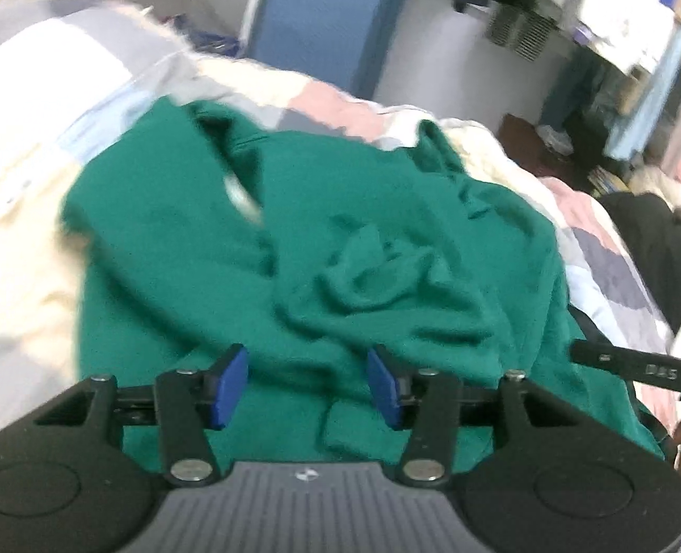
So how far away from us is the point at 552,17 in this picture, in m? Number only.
1.320

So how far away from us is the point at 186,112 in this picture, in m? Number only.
0.414

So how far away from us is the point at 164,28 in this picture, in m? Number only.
0.601

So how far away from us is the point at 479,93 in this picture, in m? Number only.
2.194

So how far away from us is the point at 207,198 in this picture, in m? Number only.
0.343

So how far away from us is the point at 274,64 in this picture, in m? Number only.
1.284

